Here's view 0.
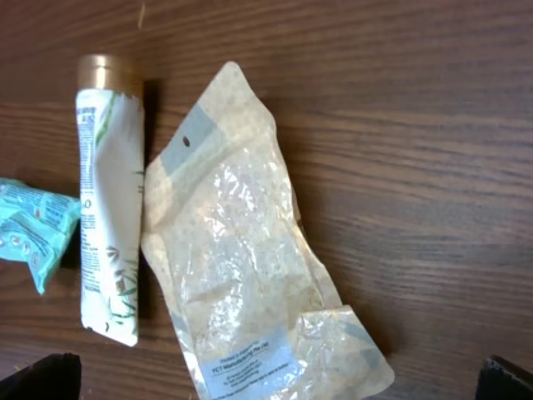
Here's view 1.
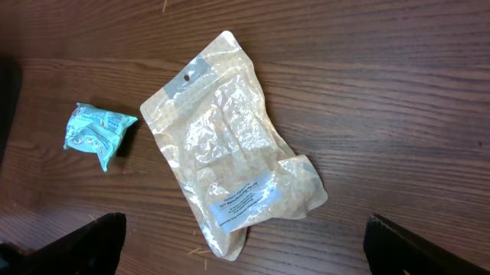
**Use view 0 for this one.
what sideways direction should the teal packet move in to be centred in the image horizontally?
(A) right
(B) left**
(A) right

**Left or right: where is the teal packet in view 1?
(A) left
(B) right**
(A) left

